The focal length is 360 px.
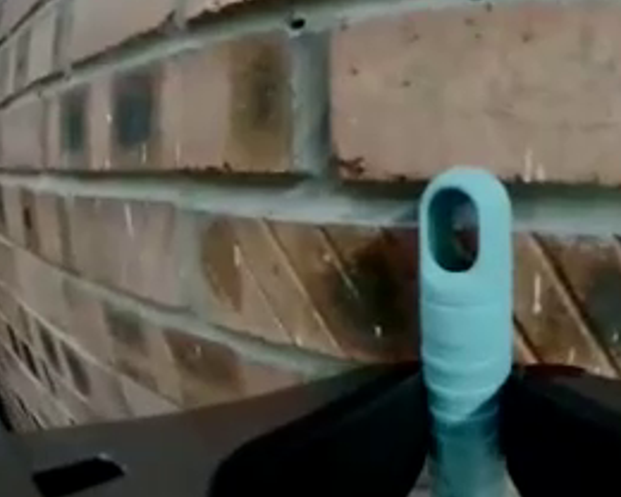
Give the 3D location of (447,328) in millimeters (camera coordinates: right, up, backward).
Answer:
(33, -21, -88)

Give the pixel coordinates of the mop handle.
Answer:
(469, 261)

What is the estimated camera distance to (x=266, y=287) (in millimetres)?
140

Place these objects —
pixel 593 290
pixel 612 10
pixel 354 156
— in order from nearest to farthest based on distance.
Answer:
pixel 612 10
pixel 593 290
pixel 354 156

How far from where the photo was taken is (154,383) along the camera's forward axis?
0.219 meters

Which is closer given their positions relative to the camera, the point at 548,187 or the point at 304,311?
the point at 548,187

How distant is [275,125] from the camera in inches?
4.73

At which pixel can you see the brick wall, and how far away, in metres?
(538, 84), 0.070 metres

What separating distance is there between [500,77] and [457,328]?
2.61 inches

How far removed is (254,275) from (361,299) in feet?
0.146

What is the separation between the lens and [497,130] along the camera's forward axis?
0.260ft

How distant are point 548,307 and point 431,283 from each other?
0.035 metres

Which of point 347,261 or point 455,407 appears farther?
point 347,261

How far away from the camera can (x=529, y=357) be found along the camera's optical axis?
0.092 meters

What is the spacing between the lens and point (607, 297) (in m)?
0.074

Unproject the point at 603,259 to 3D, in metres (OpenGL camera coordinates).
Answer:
(0.073, -0.006, -0.073)

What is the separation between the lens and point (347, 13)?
0.096 metres

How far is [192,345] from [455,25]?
0.563ft

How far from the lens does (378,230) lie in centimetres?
10.8
